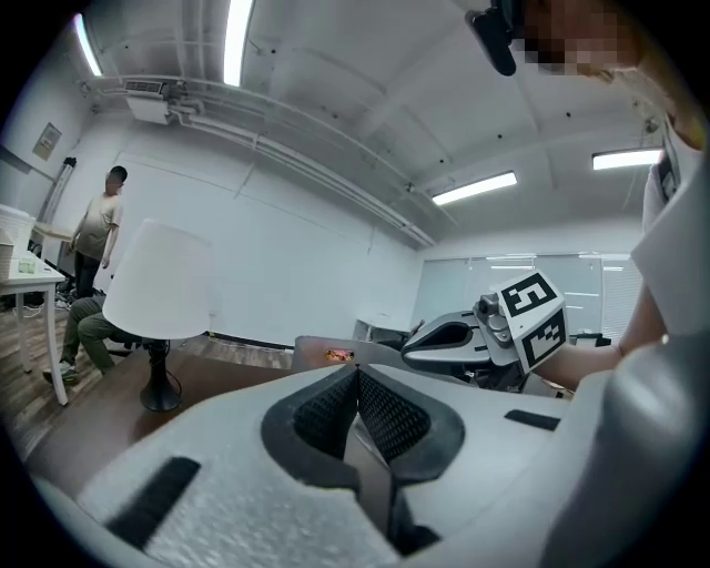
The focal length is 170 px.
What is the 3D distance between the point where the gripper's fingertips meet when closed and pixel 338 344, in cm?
27.5

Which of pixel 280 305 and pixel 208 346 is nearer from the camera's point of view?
pixel 208 346

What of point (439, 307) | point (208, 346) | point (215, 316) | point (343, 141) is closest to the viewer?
point (208, 346)

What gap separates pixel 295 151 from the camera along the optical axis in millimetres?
1856

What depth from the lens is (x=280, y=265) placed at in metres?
2.437

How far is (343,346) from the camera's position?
1.226ft

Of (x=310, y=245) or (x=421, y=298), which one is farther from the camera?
(x=421, y=298)

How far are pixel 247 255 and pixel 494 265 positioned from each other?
394.8 centimetres

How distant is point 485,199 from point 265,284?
4338mm

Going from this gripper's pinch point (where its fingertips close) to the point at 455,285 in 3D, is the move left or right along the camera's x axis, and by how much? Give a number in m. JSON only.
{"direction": "right", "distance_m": 1.909}

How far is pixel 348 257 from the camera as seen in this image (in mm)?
3035

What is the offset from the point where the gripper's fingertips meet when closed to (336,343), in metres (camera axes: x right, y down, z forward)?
(-0.049, 0.080, 0.255)

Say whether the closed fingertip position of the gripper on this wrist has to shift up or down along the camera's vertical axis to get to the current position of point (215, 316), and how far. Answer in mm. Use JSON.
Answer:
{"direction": "down", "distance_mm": 412}

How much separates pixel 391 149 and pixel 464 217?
202.1cm

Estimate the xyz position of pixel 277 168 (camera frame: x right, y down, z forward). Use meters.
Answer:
(-1.274, -1.923, 2.298)

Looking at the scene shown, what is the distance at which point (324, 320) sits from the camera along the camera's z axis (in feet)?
9.354

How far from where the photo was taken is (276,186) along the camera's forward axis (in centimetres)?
232.4

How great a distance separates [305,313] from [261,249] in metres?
1.229

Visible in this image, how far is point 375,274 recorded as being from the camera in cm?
333.2

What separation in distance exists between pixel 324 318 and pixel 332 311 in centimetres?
19.3

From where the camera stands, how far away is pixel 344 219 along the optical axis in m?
2.971

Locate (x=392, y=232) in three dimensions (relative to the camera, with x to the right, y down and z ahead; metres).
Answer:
(0.821, -1.150, 3.569)

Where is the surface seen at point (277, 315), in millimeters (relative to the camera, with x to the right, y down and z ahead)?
(-1200, 490, 2447)

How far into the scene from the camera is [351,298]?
3.086 metres

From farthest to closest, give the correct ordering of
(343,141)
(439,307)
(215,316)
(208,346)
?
(439,307) > (343,141) > (215,316) > (208,346)

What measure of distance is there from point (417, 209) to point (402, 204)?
50.2 cm
